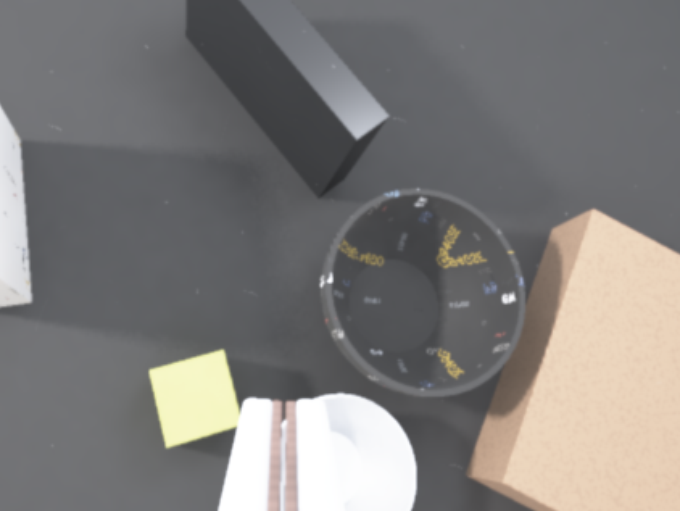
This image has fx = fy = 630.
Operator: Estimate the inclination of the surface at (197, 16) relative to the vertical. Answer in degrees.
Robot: about 0°
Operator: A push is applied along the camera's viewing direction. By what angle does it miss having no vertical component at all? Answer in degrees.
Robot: about 70°
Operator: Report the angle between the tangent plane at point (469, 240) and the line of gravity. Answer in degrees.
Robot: about 15°
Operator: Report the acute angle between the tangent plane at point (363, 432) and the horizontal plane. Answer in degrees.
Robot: about 59°
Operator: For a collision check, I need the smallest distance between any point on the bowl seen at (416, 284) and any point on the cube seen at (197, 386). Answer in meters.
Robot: about 0.079 m
